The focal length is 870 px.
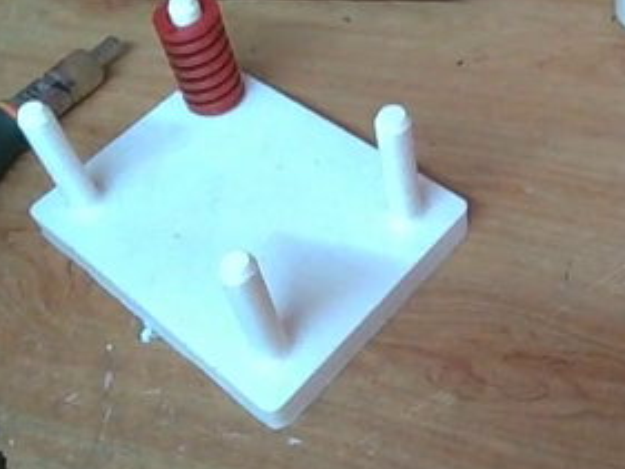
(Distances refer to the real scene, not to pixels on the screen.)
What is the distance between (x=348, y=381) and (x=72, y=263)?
141 millimetres

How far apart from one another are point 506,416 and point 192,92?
0.202m

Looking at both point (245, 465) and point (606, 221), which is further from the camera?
point (606, 221)

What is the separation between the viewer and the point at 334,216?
0.366 m

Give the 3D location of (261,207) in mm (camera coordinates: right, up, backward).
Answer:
(-21, 12, -375)

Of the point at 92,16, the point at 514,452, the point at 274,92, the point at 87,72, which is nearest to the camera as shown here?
the point at 514,452

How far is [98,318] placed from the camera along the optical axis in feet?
1.230

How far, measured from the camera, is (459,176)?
387mm

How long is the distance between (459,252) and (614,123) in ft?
0.332

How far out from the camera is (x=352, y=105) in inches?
16.72

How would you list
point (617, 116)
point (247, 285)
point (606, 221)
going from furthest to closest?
point (617, 116) → point (606, 221) → point (247, 285)

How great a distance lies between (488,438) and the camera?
0.314 meters

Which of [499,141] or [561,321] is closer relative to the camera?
[561,321]

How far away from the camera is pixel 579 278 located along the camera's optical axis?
13.61 inches

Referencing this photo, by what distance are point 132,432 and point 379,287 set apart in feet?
0.360

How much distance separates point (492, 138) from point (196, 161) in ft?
0.448

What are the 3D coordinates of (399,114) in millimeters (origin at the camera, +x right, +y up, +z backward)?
(32, 44, -312)

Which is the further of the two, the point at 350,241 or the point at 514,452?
the point at 350,241

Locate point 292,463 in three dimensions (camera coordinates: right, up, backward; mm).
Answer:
(-7, -83, -322)

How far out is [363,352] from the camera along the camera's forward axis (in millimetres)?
343

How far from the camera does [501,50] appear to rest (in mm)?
429

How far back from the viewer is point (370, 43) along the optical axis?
44.9 cm
